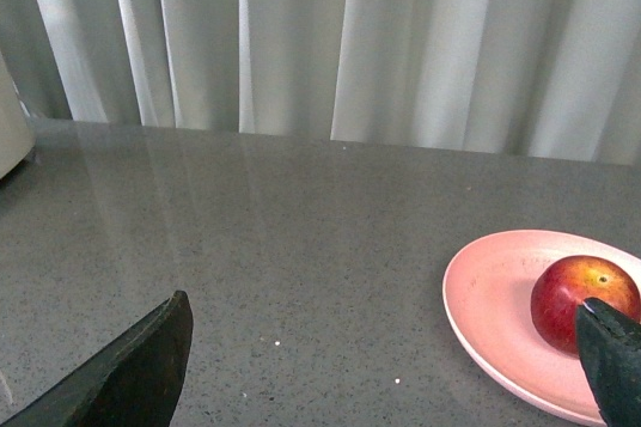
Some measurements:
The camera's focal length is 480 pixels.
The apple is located 327 mm from the end effector's fingertips.
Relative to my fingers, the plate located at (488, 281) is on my right.
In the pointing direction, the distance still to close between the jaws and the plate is 293 mm.
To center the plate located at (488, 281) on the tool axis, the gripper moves 142 mm right and 224 mm down.
